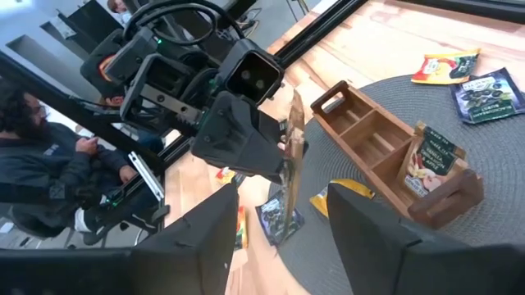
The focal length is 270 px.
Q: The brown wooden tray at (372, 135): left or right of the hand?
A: Right.
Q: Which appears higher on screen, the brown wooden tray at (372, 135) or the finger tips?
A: The brown wooden tray at (372, 135).
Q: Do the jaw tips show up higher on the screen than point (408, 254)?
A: Yes.
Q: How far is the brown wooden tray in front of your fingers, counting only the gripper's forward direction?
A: Roughly 29.0cm.
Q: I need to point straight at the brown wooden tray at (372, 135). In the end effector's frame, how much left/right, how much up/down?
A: 16.0cm right, then 6.6cm down.
